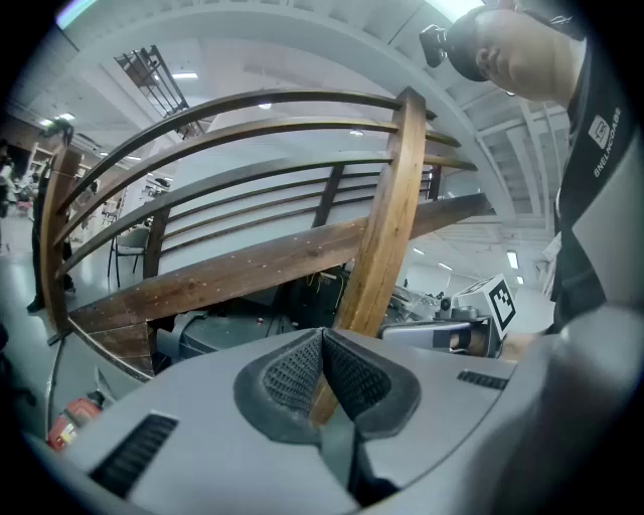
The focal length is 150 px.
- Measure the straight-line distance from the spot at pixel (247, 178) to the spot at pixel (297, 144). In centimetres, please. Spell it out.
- one hundred ninety-six centimetres
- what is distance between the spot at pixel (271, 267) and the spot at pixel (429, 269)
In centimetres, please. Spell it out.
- three hundred thirty-five centimetres
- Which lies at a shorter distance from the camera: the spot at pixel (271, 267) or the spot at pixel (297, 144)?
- the spot at pixel (271, 267)
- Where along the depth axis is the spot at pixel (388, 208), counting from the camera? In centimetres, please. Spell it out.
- sixty centimetres
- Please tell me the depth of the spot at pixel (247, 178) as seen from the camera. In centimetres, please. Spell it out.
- fifty centimetres
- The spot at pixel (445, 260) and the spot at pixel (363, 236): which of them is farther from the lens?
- the spot at pixel (445, 260)
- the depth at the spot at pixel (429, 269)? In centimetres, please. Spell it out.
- two hundred eighty-five centimetres
